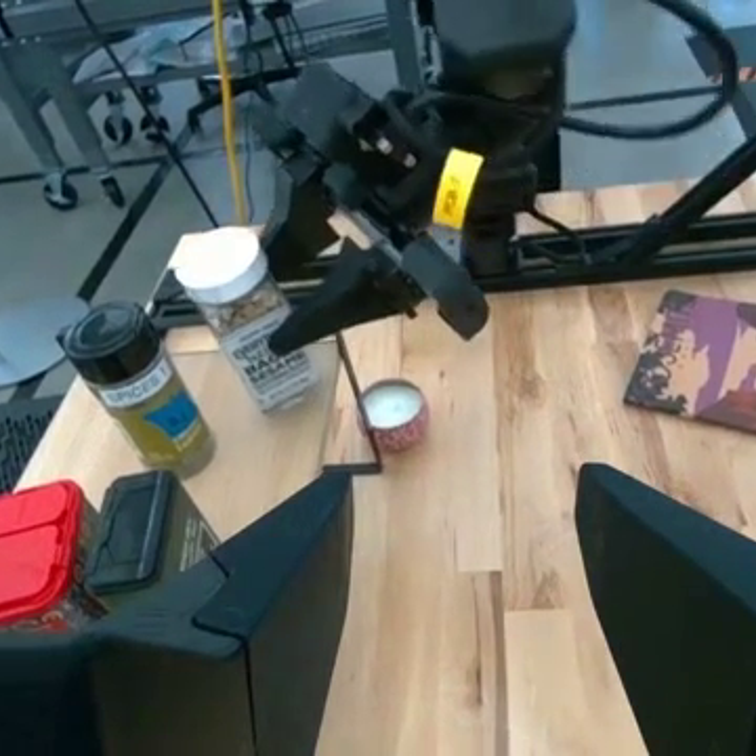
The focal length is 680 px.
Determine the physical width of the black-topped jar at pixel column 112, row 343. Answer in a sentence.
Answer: The width across the black-topped jar at pixel column 112, row 343 works out to 4.2 centimeters.
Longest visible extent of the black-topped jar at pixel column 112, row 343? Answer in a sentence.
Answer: Measured end to end, the black-topped jar at pixel column 112, row 343 is approximately 11.1 centimeters.
